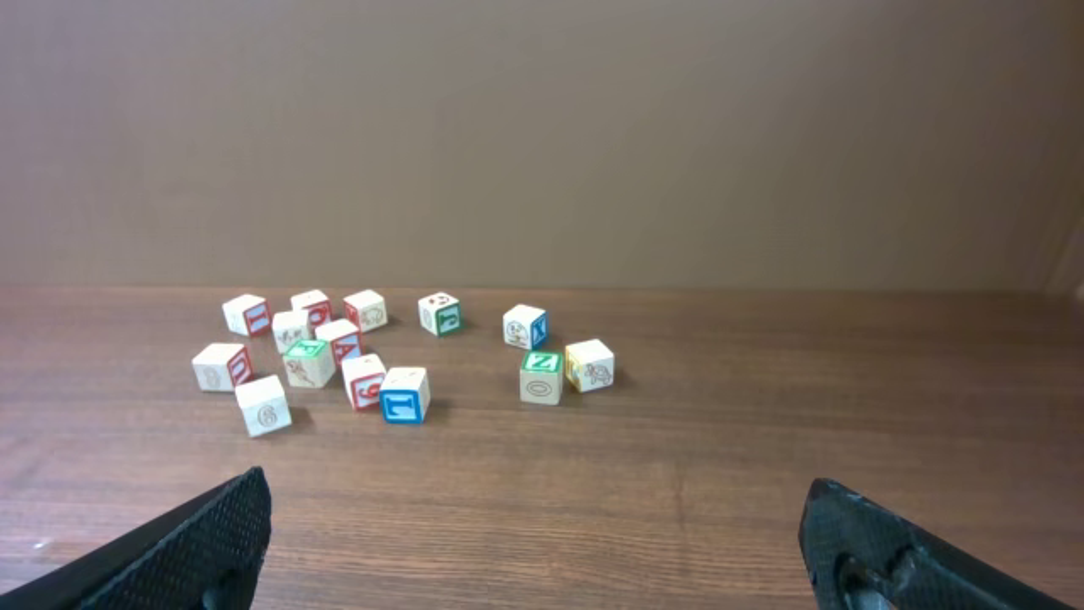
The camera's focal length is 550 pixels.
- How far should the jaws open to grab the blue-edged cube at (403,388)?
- 36 millimeters.
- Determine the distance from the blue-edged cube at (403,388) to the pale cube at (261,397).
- 103 millimeters.
